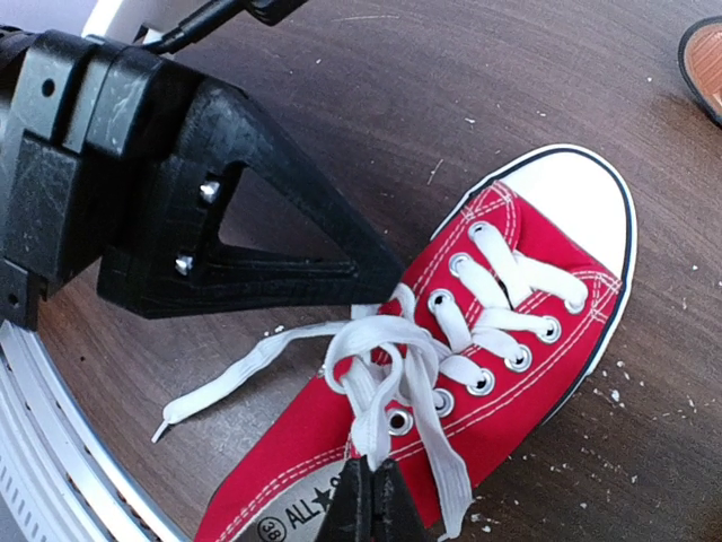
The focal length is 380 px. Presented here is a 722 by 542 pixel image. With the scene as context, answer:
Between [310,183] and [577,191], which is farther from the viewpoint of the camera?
[577,191]

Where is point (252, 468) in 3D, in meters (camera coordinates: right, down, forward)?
(-0.041, 0.071, 0.120)

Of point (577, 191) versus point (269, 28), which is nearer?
point (577, 191)

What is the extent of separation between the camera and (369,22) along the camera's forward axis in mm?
262

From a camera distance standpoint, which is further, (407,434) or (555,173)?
(555,173)

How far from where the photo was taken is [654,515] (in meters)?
0.122

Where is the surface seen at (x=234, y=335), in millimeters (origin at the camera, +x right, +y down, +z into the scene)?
(-68, 34, 187)

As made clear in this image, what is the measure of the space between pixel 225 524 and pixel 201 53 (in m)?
0.346

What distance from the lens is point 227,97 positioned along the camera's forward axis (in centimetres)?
7.8

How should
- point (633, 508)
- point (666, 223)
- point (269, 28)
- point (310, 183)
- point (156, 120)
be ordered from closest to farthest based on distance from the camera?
point (156, 120) < point (310, 183) < point (633, 508) < point (666, 223) < point (269, 28)

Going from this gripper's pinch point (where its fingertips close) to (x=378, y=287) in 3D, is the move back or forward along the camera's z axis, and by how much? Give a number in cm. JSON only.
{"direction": "forward", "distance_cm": 2.5}

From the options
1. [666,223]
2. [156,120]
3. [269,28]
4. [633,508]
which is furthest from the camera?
[269,28]

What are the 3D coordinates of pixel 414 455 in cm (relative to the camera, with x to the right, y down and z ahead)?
(1.5, 6.0, 11.3)

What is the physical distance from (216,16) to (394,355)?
111 millimetres

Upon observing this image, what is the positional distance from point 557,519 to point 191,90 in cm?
20.8

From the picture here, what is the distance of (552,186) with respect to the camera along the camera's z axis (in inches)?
5.59

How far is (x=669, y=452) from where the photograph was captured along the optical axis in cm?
13.2

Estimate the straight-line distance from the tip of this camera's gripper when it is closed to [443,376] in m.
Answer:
0.044

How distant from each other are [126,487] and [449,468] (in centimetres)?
18.4

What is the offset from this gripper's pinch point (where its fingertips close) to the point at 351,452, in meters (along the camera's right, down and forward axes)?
(-0.007, 0.006, 0.025)

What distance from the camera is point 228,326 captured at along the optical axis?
0.622ft

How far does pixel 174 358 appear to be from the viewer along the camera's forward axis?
0.188 meters

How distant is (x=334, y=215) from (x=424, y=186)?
11.0 cm

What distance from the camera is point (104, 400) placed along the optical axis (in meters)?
0.185

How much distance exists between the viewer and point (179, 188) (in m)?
0.082

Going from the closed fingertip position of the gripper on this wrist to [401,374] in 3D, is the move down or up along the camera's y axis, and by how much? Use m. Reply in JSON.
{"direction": "up", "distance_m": 0.023}

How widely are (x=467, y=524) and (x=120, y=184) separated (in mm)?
179
